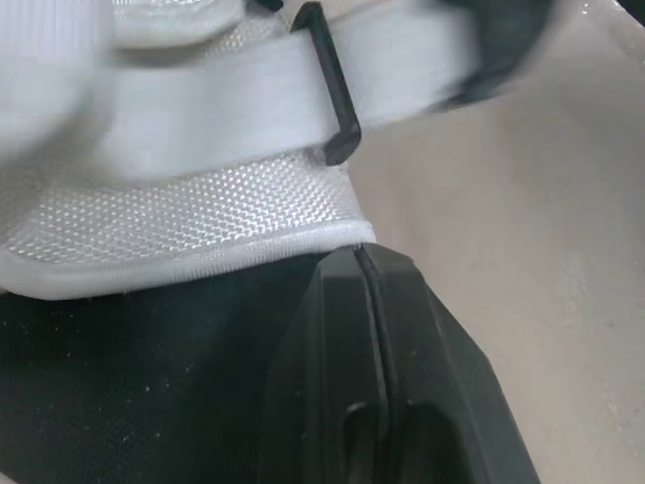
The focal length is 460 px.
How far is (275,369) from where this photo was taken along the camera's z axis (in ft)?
0.213

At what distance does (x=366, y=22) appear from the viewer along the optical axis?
0.304 ft

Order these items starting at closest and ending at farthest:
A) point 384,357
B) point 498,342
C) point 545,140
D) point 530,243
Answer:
point 384,357 → point 498,342 → point 530,243 → point 545,140

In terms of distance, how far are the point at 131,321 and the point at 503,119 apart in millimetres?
149

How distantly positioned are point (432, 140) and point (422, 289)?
105 mm

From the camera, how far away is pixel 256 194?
97mm

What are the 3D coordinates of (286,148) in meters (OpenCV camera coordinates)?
(-0.008, -0.020, 0.097)

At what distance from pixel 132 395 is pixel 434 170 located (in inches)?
4.51

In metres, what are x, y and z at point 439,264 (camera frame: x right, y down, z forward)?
(0.033, 0.006, 0.131)

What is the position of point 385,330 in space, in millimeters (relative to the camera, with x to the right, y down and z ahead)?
(9, 12, 64)

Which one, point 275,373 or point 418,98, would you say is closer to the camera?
point 275,373

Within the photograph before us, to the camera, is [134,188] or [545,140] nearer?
[134,188]

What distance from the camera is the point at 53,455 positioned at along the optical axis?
0.083m

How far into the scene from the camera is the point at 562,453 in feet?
0.335

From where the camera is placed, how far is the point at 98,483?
0.080 metres

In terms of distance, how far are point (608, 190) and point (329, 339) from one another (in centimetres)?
13.6

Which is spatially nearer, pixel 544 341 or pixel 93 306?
pixel 93 306

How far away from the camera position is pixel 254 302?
0.304 ft

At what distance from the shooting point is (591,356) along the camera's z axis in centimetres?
11.7

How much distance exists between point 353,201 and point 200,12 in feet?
0.187

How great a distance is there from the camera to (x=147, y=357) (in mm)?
89

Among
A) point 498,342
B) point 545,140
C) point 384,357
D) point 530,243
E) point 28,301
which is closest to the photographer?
point 384,357

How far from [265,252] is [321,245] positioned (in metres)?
0.012
